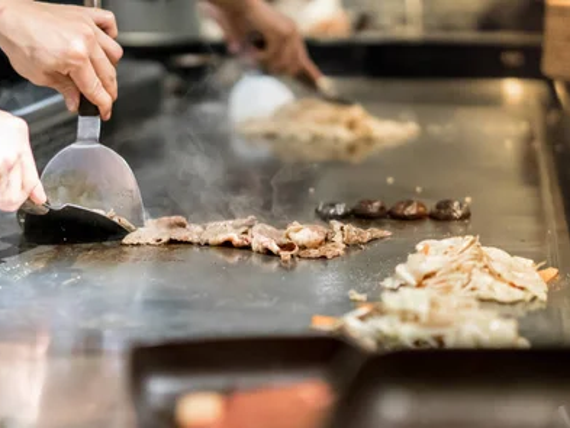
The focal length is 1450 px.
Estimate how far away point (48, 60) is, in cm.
143.1
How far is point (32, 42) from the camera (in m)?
1.43
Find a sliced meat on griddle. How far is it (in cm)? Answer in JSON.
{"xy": [258, 237], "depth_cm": 148.1}
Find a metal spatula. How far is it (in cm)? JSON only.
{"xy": [93, 173], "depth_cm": 153.6}
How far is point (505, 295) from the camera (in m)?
1.32
